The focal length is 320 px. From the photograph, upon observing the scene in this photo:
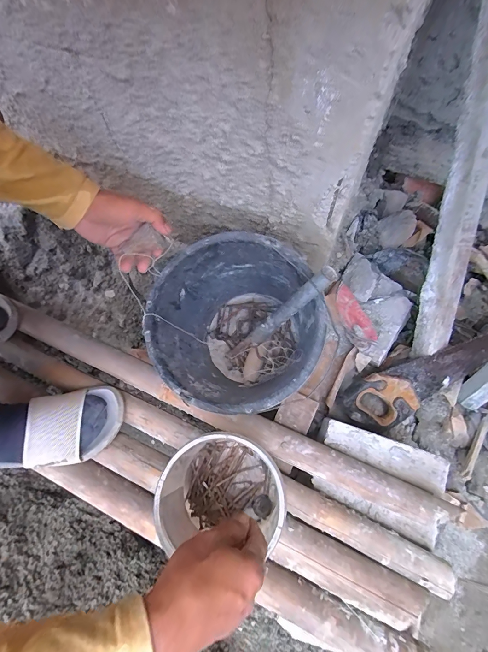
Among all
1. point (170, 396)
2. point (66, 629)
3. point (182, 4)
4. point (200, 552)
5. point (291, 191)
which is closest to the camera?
point (66, 629)

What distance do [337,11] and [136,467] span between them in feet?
1.92

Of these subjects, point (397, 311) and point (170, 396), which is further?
point (397, 311)

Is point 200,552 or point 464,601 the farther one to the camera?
point 464,601

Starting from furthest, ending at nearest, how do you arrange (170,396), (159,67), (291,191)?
1. (170,396)
2. (291,191)
3. (159,67)

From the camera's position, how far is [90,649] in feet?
0.63

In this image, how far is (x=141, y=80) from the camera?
0.41m

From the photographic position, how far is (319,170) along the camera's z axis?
0.41 m

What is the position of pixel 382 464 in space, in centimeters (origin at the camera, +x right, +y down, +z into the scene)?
(21.9, 21.8, 51.1)

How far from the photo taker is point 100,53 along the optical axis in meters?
0.40

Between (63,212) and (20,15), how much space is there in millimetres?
268

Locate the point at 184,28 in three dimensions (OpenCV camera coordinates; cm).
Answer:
(-6.3, -31.2, 34.0)

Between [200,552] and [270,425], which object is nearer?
[200,552]

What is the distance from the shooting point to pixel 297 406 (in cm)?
53.4

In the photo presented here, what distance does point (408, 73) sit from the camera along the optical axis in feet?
2.51

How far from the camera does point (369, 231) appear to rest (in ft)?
2.44

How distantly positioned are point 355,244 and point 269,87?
44.1 centimetres

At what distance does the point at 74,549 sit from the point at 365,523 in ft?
1.64

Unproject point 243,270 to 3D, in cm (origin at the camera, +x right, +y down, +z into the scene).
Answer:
(-0.1, -10.4, 60.4)

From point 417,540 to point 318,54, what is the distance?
0.63m

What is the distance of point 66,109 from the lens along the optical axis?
51.7 centimetres

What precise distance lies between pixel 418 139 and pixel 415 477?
0.80 m

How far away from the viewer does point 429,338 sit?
23.95 inches
